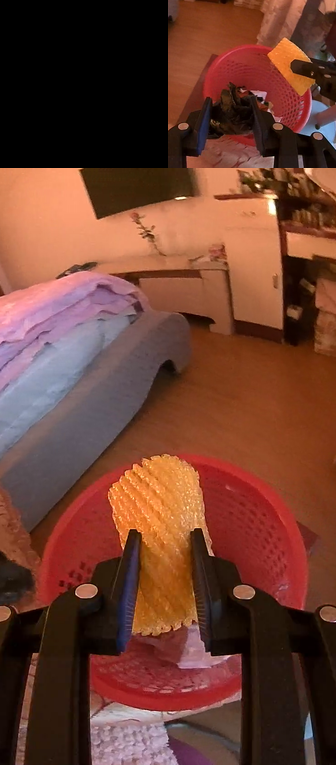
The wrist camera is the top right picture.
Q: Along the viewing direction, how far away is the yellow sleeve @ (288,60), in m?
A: 0.184
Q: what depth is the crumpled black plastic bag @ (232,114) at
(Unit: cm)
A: 9.9
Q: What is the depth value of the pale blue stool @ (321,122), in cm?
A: 54.2
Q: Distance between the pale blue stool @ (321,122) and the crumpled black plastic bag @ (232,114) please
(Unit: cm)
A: 57.7
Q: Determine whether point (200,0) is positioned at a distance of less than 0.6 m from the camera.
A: No.
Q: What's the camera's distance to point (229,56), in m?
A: 0.262
